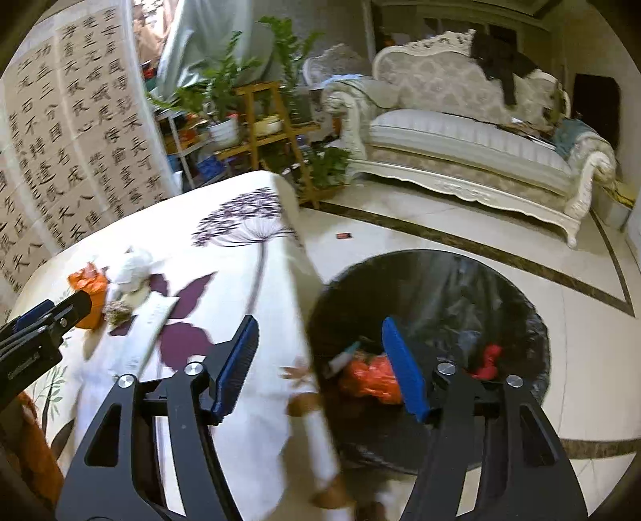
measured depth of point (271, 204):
0.3 m
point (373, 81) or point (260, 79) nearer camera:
point (260, 79)
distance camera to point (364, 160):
1.5 m
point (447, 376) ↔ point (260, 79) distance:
1.7 m
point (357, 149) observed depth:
1.4 m
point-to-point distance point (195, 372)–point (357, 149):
1.6 m
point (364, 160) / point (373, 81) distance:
0.7 m
